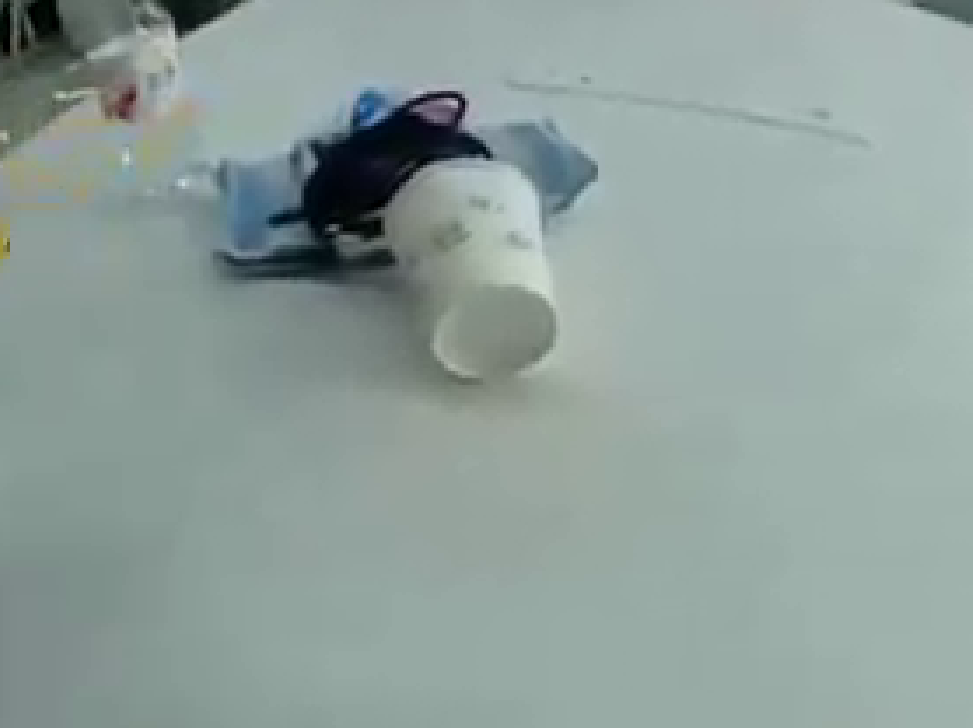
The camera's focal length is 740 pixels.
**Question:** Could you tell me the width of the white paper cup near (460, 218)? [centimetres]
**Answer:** ~5.9 cm.

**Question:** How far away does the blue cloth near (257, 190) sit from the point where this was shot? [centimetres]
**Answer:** ~41.6 cm.

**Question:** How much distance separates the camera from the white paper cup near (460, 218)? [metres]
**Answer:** ~0.293 m.

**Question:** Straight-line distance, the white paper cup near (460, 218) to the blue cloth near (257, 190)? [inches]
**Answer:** ~6.9 in.

